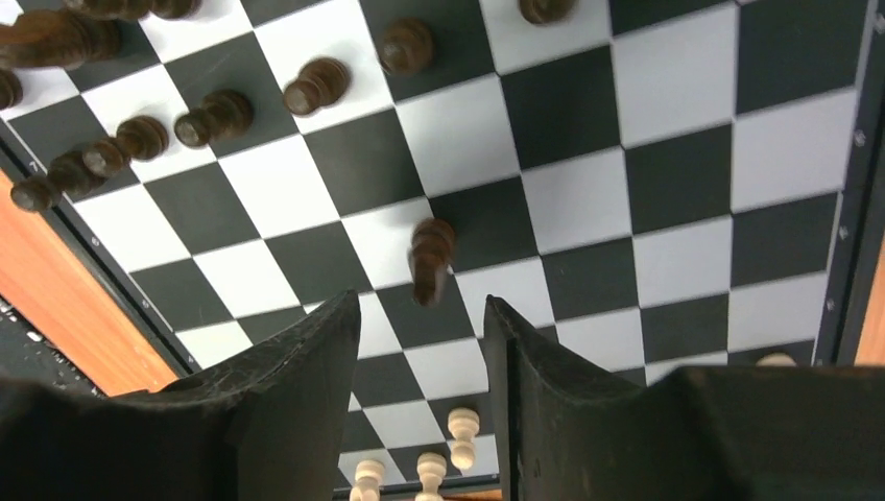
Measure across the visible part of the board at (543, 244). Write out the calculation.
True size ~ 30.1 cm
Endpoints: (92, 244), (834, 244)
Apparent size = 834 - 92 = 742 px
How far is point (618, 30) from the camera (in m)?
0.135
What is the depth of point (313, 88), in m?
0.128
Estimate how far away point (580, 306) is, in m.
0.191
